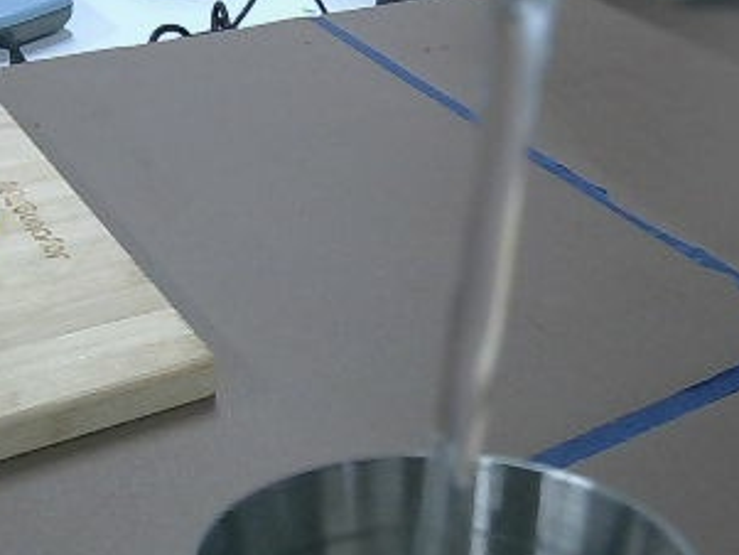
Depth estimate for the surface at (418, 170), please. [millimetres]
about 569 mm
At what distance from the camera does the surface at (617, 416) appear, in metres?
about 0.414 m
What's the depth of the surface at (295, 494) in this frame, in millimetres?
about 156 mm
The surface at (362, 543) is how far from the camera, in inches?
about 6.3 in
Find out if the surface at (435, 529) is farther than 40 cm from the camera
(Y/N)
N
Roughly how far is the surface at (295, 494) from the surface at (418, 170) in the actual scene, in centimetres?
about 42.3 cm
